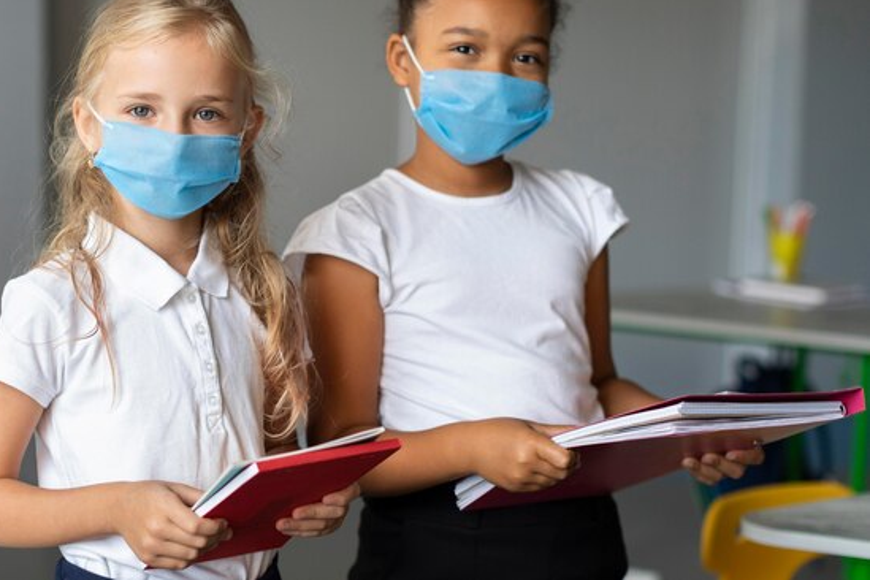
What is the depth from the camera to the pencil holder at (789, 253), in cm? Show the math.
Edges: (786, 232), (786, 282)
Real size across the view ≈ 13.3 cm
Size in the image = 282 - 232 = 50 px
Focal length ≈ 1420 px
Depth = focal length × real size / size in the image = 1420 × 13.3 / 50 = 377.7 cm
